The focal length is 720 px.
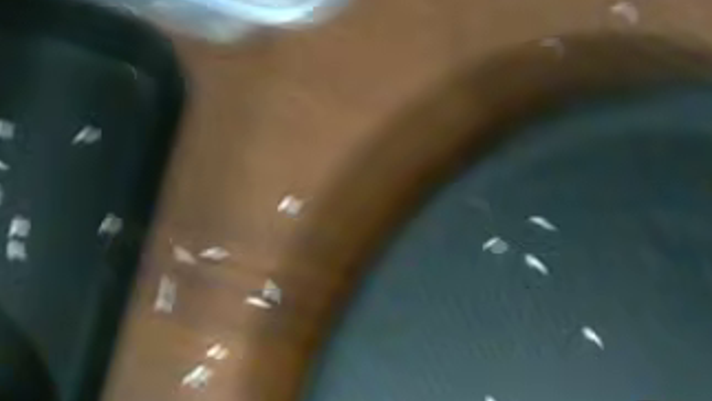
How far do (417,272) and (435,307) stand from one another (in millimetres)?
17

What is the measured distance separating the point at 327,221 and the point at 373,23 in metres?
0.083

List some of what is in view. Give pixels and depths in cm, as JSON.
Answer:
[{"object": "black tray", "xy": [113, 214], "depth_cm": 26.0}]

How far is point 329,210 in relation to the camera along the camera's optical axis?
29.0 centimetres

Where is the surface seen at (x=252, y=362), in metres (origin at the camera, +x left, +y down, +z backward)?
(0.041, 0.064, -0.280)

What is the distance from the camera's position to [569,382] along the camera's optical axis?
32.4cm

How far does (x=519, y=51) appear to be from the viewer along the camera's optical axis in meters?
0.317

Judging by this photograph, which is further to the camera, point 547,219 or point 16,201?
point 547,219

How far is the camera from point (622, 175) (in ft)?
1.082

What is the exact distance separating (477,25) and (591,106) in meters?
0.063

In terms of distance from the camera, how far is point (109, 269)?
25.9 cm

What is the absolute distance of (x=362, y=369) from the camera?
0.292 m

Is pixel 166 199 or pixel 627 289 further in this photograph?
pixel 627 289

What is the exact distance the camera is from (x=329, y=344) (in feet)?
0.931

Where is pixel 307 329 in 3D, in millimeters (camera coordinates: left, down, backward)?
(20, 52, -287)

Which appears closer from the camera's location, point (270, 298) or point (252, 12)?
point (252, 12)

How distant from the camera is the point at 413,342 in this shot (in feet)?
0.981

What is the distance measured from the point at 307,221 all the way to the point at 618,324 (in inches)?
5.91
